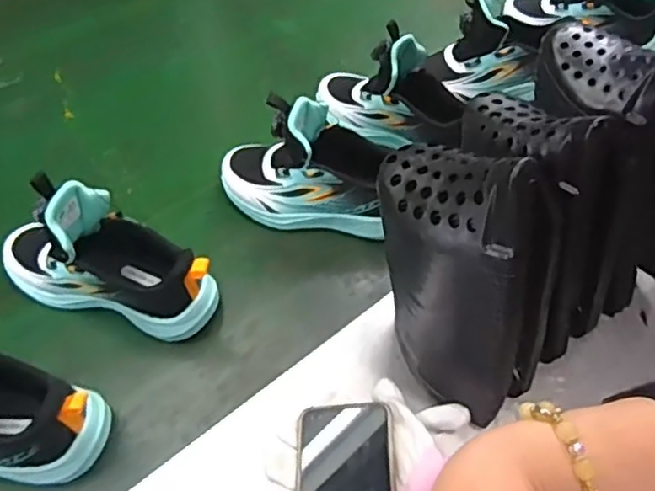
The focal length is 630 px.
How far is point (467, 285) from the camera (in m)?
0.431
